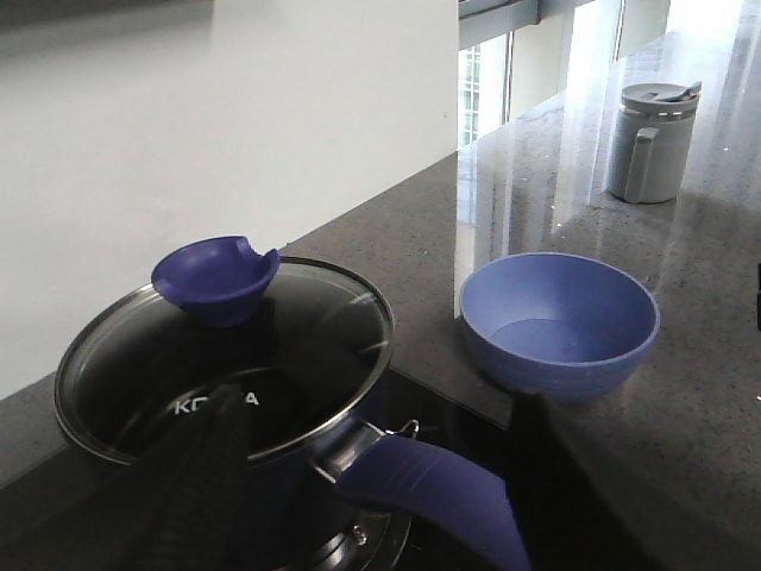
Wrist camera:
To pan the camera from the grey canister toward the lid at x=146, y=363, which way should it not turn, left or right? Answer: right
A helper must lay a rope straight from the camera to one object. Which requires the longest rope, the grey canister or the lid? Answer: the grey canister
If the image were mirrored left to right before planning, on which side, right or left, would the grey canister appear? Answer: left
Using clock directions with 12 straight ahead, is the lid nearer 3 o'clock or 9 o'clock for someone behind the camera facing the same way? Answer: 9 o'clock
